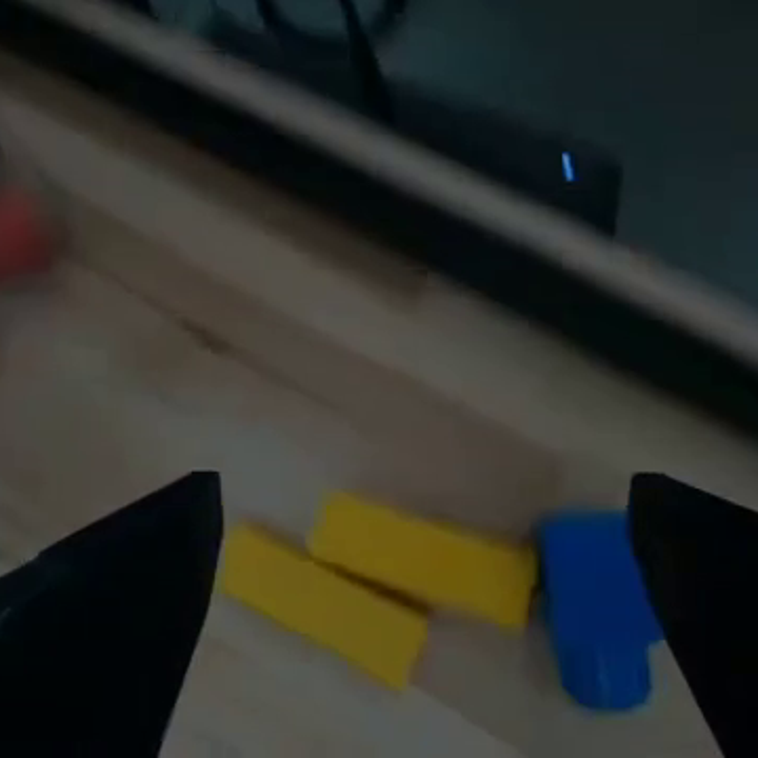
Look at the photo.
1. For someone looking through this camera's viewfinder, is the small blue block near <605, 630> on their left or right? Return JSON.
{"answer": "right"}
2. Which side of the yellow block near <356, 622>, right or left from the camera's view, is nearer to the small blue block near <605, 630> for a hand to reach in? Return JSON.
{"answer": "right"}
